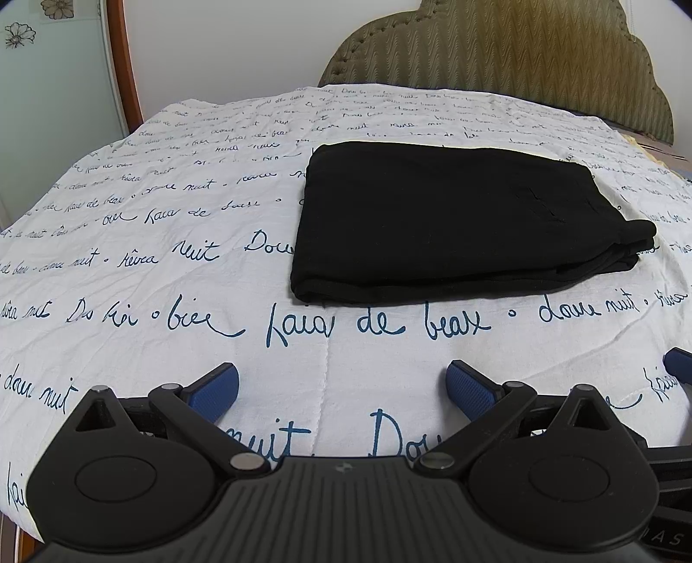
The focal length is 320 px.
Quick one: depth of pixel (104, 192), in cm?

32.6cm.

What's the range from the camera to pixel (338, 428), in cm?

It's about 12.6cm away.

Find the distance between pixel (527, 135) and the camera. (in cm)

Roughly 45.4cm.

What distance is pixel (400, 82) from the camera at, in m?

Looks like 1.006m.

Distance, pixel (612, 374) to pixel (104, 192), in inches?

That's roughly 21.2in.

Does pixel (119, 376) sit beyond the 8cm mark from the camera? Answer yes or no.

yes

